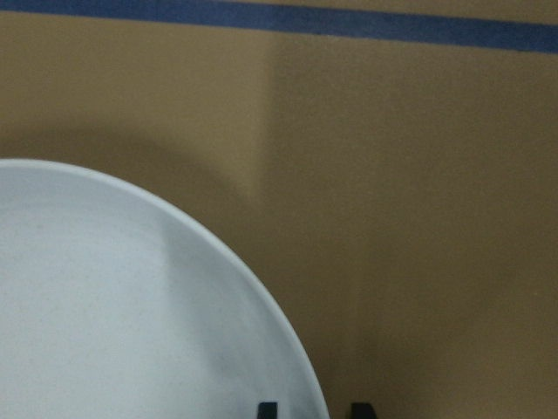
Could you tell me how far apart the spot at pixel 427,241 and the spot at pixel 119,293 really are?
The segment joining the spot at pixel 427,241 and the spot at pixel 119,293 has a length of 4.9 inches.
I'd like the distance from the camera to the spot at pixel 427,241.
From the lens, the spot at pixel 427,241 is about 6.2 inches away.
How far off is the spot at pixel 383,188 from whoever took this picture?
From where the picture was taken, the spot at pixel 383,188 is about 6.2 inches away.
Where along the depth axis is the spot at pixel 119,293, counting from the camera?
From the lens, the spot at pixel 119,293 is about 6.5 inches away.
